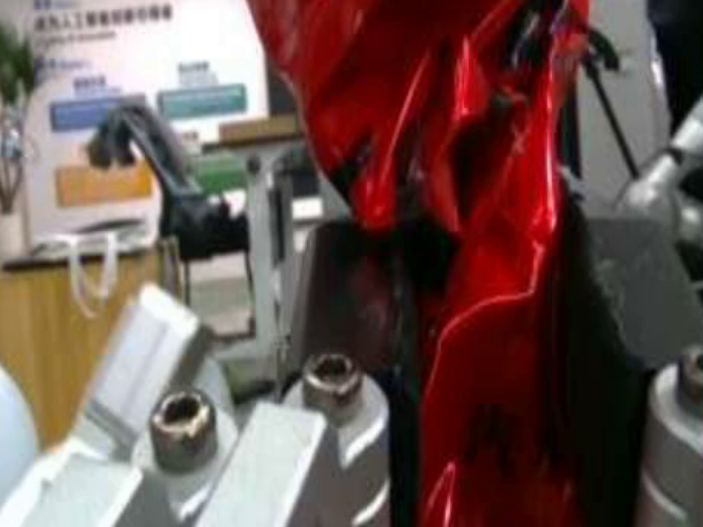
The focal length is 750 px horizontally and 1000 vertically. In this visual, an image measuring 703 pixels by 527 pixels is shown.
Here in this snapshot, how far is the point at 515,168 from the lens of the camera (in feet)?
0.358

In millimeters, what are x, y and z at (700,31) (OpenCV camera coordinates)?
(734, -365, 1501)

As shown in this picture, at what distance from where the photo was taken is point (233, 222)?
2.758 meters

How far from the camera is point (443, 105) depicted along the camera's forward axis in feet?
0.348

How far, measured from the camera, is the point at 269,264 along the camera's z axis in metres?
2.802

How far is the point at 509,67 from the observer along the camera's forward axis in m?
0.106

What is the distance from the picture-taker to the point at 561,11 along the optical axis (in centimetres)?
10.7

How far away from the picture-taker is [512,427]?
4.37 inches

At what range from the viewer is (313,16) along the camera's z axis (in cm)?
10.6

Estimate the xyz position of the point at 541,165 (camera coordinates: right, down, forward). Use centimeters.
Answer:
(2.9, -1.1, 11.0)

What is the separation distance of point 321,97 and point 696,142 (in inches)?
58.59

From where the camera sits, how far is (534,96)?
0.108m

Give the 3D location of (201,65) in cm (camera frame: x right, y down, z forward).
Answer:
(-113.2, -114.4, 577.7)
